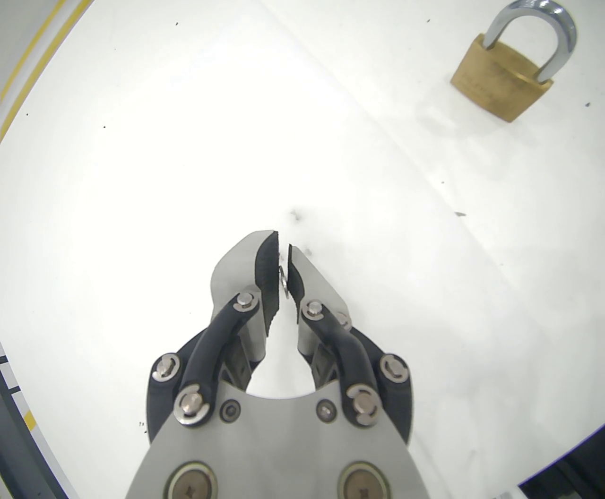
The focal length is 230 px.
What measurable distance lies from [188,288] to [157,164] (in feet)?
0.358

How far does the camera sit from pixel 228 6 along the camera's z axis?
0.576ft

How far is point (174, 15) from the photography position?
0.623ft

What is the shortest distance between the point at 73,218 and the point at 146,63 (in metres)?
0.165

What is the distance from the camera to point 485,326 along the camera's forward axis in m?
0.128

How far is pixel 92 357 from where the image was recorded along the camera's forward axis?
8.27 inches

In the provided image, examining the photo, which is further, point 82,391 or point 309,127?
point 82,391

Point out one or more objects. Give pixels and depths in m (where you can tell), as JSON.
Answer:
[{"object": "brass padlock", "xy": [501, 84], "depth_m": 0.107}, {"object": "thin silver key", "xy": [284, 285]}]

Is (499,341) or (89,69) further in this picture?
(89,69)

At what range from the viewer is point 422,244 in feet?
0.451

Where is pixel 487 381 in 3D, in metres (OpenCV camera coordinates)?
(0.122, 0.078, 0.128)

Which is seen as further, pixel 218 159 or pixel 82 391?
pixel 82 391

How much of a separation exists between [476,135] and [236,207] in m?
0.163

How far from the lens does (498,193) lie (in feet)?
0.417

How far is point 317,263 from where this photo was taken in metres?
0.153

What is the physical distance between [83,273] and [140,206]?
0.095m

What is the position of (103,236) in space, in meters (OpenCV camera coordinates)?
(-0.171, -0.015, 0.204)

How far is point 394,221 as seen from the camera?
0.142m
